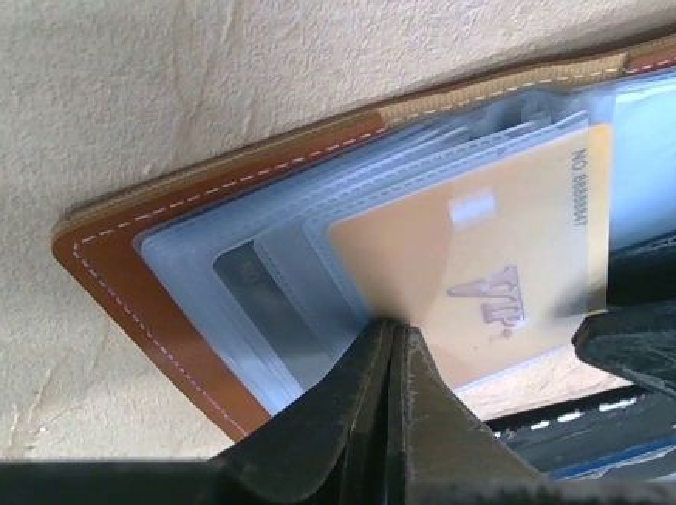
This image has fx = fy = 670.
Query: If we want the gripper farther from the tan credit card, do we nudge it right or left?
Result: Left.
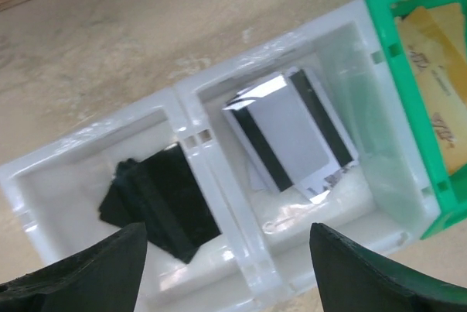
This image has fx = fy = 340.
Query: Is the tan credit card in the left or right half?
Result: Right.
